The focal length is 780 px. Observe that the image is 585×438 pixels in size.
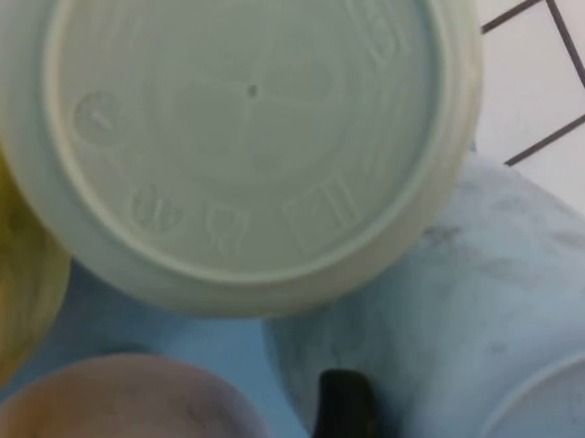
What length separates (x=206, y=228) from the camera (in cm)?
9.2

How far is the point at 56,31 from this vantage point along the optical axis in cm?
8.7

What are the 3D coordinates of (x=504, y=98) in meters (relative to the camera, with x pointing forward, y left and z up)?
(0.264, -0.070, 0.040)

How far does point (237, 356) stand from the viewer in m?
0.257

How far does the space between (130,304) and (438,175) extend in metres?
0.168

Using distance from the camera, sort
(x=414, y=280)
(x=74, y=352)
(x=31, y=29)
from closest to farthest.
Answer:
(x=31, y=29)
(x=414, y=280)
(x=74, y=352)

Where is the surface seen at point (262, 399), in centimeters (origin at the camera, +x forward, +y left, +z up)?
(26.1, 1.0, -6.0)

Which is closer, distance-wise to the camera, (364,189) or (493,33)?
(364,189)

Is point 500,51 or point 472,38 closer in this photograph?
point 472,38

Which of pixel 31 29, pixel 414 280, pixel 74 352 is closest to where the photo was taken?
pixel 31 29

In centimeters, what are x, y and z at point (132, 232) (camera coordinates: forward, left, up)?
(9.1, 1.9, -0.2)

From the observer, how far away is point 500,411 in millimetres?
92

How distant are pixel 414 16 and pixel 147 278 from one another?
0.143ft

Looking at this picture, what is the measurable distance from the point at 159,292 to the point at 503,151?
194 millimetres

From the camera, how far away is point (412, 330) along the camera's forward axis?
10.9cm

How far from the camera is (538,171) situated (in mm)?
269

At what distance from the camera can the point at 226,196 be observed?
92 millimetres

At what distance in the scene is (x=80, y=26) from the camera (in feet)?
0.285

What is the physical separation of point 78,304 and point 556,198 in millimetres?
160

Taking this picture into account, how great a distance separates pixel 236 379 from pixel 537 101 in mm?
136

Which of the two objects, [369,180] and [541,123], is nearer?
[369,180]

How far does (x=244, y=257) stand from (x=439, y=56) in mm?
33

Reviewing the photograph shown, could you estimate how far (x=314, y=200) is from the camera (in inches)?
3.69
